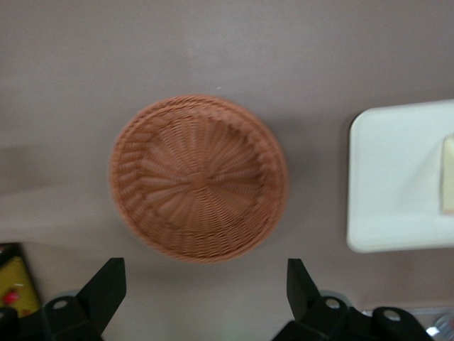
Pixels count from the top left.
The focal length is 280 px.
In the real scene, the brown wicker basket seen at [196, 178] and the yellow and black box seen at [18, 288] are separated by 0.435 m, point to point.
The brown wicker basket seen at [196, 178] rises 0.059 m from the work surface.
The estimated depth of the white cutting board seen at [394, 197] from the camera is 0.493 m.
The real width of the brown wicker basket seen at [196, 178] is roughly 0.287 m.
